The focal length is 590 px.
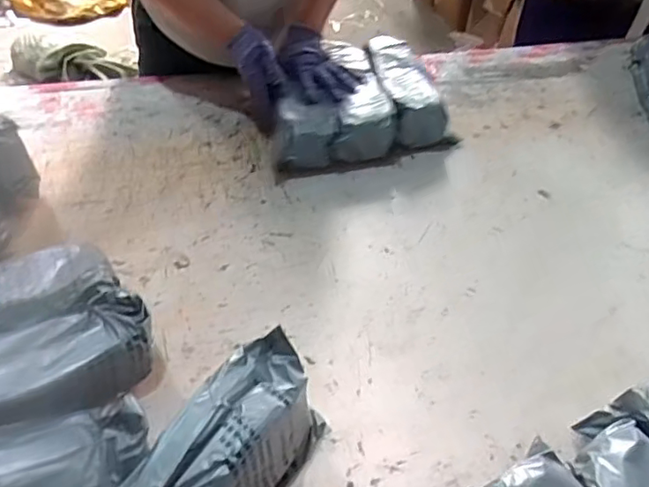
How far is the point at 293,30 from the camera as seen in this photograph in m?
1.06

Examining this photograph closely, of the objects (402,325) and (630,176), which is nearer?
(402,325)

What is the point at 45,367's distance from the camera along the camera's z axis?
1.925 feet

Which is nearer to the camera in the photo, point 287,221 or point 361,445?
point 361,445

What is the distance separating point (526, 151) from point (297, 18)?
473 millimetres

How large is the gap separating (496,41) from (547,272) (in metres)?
2.16

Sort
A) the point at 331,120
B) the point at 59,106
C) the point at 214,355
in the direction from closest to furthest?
the point at 214,355 → the point at 331,120 → the point at 59,106

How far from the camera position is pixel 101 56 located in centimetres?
245.8

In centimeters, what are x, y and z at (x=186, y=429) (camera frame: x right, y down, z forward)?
(-12.7, 17.2, 54.4)

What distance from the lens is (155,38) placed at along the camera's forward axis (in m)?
1.09

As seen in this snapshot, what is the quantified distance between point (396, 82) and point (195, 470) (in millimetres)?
720

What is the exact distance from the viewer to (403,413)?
2.224 ft

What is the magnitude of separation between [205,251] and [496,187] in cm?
47.4

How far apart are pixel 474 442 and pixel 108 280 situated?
0.45 metres

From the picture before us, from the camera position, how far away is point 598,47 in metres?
1.27

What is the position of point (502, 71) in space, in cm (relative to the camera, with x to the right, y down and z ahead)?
(37.3, -36.0, 123.0)

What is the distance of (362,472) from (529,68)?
0.96 meters

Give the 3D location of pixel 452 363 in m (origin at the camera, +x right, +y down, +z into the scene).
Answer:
(0.160, 0.149, 0.732)

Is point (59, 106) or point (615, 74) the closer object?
point (59, 106)

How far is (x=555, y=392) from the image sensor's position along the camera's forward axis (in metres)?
0.72

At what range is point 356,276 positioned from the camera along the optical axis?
81.5 centimetres

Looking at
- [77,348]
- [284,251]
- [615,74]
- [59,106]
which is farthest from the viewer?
[615,74]

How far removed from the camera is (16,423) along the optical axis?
548 mm
